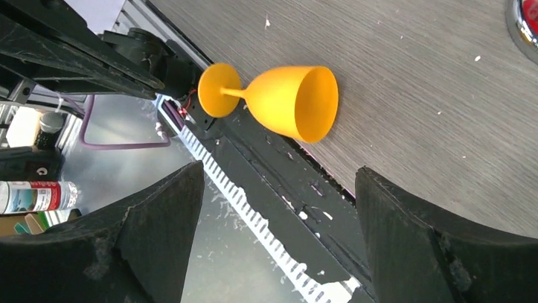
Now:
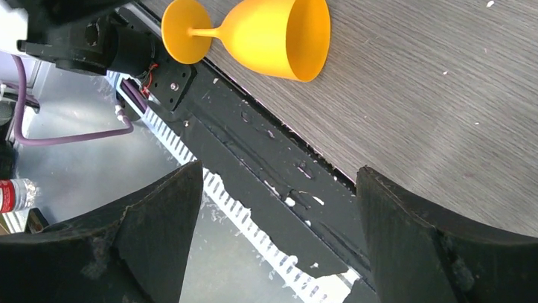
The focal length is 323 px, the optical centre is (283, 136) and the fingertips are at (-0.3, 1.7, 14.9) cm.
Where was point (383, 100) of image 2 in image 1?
[387, 132]
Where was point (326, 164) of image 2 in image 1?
[336, 185]
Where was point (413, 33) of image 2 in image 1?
[414, 78]
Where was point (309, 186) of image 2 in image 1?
[320, 203]
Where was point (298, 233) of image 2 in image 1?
[308, 243]
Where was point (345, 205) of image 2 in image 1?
[351, 221]
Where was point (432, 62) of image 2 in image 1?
[429, 103]
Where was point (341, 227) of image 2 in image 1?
[346, 240]
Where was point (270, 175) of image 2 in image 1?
[287, 191]
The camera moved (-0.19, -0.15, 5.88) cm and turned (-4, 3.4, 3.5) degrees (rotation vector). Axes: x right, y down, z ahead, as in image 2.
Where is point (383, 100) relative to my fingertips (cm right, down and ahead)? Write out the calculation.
In image 1: (387, 132)
Lens distortion: small
With the camera's turn undone = (387, 132) rotated by (4, -3.4, -3.5) degrees = (365, 104)
Shift in x = 365 − 383 = -18 px
Pixels from centre = 365 − 283 = 82 px
Depth = (focal length × move right − pixels from centre × move ahead) ÷ shift = (323 × (-0.19) − 82 × 5.88) ÷ (-18) = (-61.37 − 482.16) ÷ (-18) = -543.53 ÷ (-18) = 30.2 cm
Right of the camera = (x − centre x) × depth ÷ focal length = (383 − 283) × 30.2 ÷ 323 = 9.3 cm
Down from the camera = (y − centre y) × depth ÷ focal length = (100 − 136) × 30.2 ÷ 323 = -3.4 cm
Offset = (right, down, depth) − fingertips = (9.3, -3.4, 30.2) − (-0.3, 1.7, 14.9) = (9.6, -5.1, 15.3) cm
Is that point where the fingertips would close? no
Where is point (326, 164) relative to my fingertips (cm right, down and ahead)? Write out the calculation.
In image 1: (336, 185)
Lens distortion: small
With the camera's turn undone = (336, 185) rotated by (4, -3.4, -3.5) degrees = (318, 159)
Shift in x = 318 − 326 = -8 px, too small to triangulate
Depth ≈ 33.5 cm
Right of the camera = (x − centre x) × depth ÷ focal length = (326 − 283) × 33.5 ÷ 323 = 4.5 cm
Down from the camera = (y − centre y) × depth ÷ focal length = (164 − 136) × 33.5 ÷ 323 = 2.9 cm
Offset = (right, down, depth) − fingertips = (4.5, 2.9, 33.5) − (-0.3, 1.7, 14.9) = (4.8, 1.2, 18.6) cm
Is that point where the fingertips would close? no
